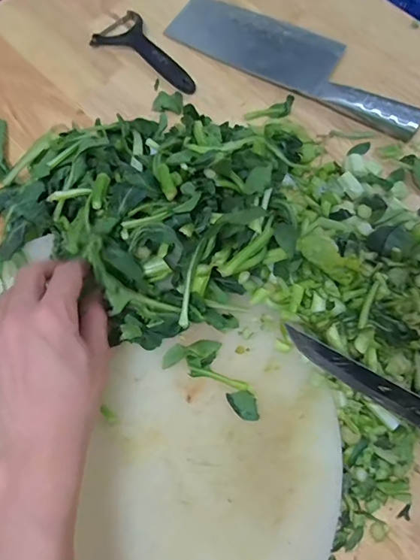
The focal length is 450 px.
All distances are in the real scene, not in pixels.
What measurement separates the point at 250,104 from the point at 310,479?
0.393 metres

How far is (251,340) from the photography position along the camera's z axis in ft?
1.239

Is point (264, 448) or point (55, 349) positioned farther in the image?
point (264, 448)

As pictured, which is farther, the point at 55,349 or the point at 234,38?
the point at 234,38

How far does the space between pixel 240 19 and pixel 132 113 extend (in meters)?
0.189

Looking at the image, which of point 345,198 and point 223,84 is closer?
point 345,198

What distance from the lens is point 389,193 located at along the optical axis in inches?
18.24

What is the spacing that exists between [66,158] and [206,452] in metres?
0.290

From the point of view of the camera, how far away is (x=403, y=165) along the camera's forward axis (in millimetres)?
477

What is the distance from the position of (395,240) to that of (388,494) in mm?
214

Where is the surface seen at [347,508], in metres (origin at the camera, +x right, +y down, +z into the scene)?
(0.111, 0.184, 0.364)

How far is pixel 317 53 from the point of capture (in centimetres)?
53.0

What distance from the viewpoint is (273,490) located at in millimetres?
337

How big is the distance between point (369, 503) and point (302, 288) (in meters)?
0.183

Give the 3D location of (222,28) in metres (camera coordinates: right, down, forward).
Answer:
(0.015, -0.309, 0.559)

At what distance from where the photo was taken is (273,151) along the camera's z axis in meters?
0.449

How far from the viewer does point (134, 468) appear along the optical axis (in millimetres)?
347

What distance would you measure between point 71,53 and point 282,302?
15.77 inches

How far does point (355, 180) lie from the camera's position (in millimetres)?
451

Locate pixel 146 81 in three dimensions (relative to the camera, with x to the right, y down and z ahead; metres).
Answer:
(-0.073, -0.230, 0.527)

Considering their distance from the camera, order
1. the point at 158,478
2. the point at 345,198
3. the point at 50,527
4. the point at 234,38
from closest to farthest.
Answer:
the point at 50,527
the point at 158,478
the point at 345,198
the point at 234,38

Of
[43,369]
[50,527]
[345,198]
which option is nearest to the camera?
[50,527]

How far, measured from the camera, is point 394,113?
482mm
